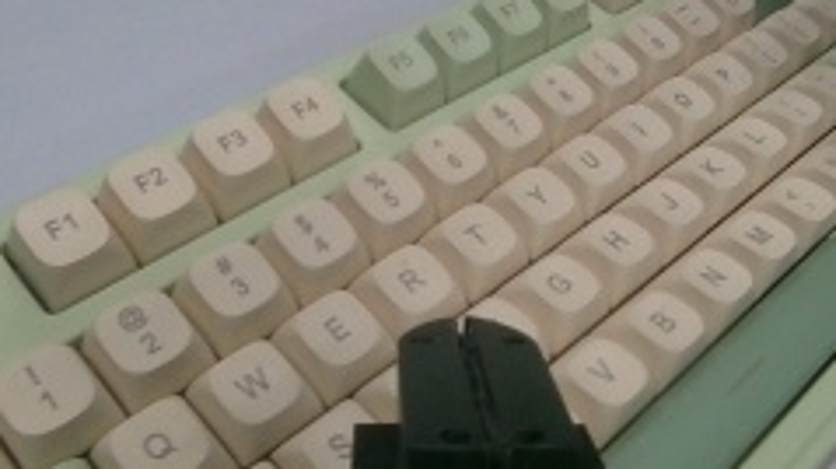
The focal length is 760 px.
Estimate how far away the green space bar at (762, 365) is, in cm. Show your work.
Physical size ≈ 1.7 cm
Opposite edges: (729, 332), (793, 396)
Size in pixels = √((793 - 729)² + (396 - 332)²) = 91 px
Distance from the camera = focal length × physical size / size in pixels = 760 × 1.7 / 91 = 14.2 cm
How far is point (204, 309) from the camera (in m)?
0.14
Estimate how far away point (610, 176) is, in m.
0.17
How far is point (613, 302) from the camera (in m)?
0.16
